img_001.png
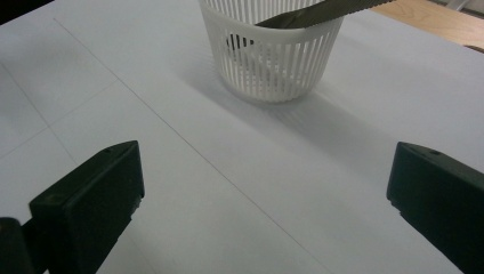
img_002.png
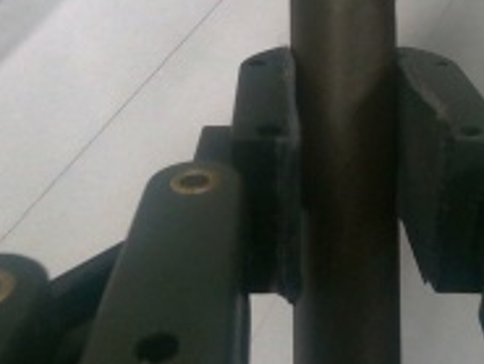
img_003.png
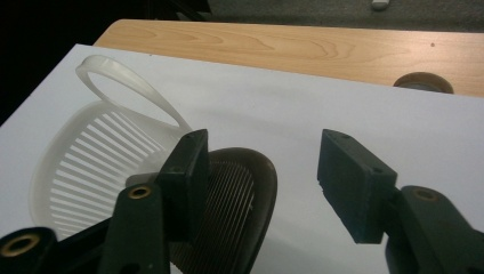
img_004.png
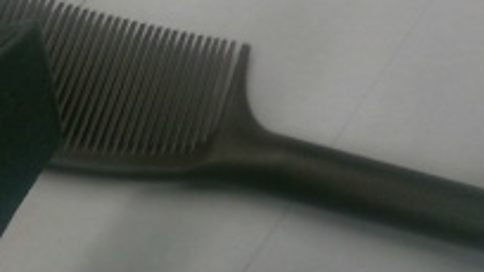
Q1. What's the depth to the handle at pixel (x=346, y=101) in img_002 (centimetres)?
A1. 9.1

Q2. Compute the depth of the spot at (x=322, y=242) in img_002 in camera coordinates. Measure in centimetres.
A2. 9.7

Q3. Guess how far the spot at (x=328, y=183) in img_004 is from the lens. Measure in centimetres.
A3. 14.8

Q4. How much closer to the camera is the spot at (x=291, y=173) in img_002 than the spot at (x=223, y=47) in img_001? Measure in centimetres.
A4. 14.8

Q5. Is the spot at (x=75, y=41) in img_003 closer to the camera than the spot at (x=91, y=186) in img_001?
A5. nope

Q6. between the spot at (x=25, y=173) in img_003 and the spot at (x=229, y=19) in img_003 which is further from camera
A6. spot at (x=229, y=19) in img_003

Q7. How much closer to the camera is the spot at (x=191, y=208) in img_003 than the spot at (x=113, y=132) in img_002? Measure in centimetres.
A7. 15.9

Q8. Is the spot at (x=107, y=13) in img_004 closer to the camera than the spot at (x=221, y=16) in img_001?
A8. yep

